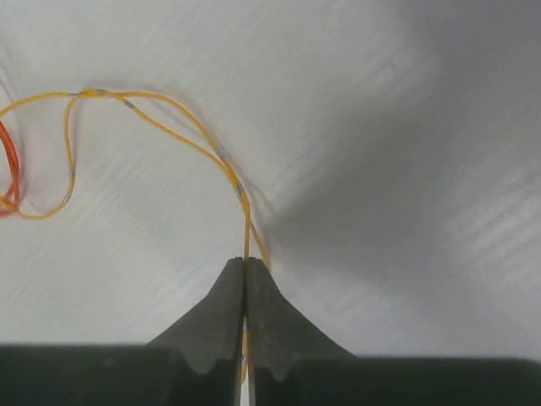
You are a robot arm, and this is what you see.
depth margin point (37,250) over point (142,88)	0.038 m
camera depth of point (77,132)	0.171 m
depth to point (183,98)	0.155 m
